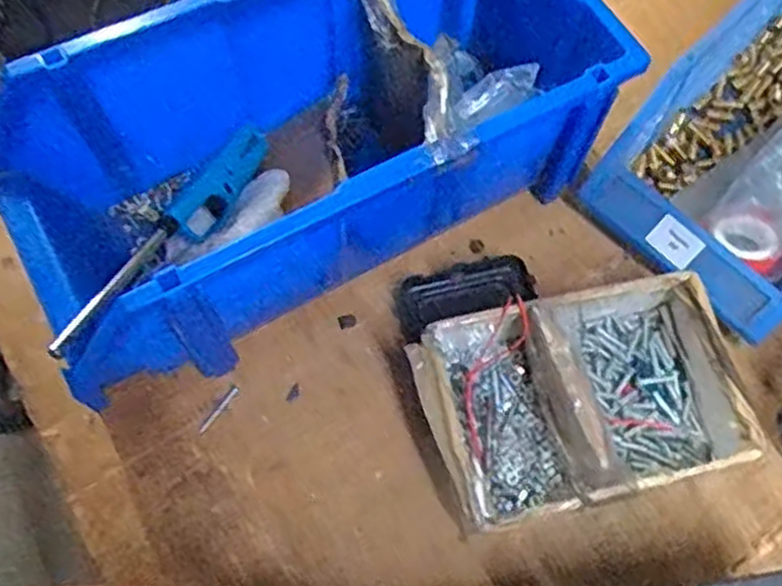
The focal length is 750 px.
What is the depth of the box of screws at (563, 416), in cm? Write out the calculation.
Endpoints: (433, 438), (729, 358)
True size ≈ 23.0 cm
Size in the image = √((729 − 433)² + (438 − 358)²) = 307 px
Depth = focal length × true size ÷ size in the image = 750 × 23.0 ÷ 307 = 56.2 cm
